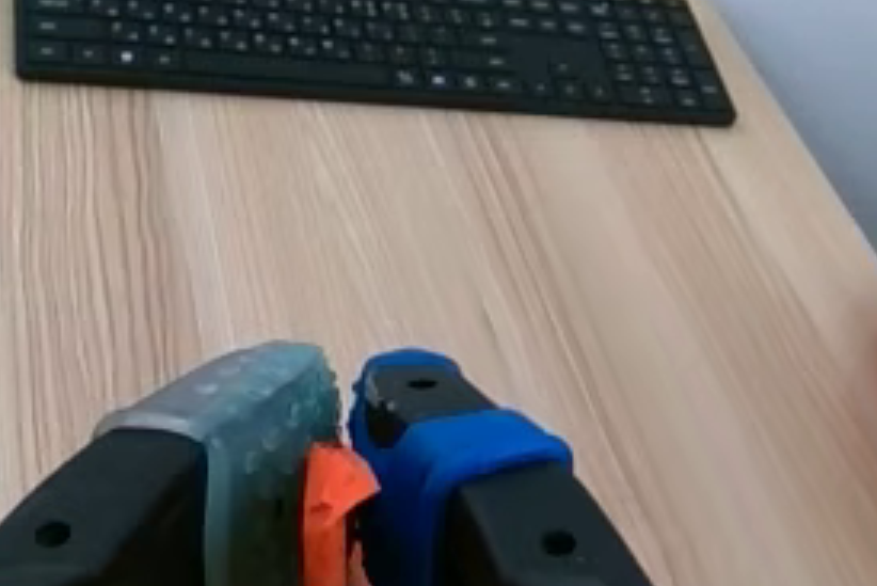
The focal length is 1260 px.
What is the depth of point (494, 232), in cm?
64.7
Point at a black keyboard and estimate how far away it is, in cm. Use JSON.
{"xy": [113, 11], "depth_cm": 66.4}
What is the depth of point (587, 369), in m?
0.60
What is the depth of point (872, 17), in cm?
80.4
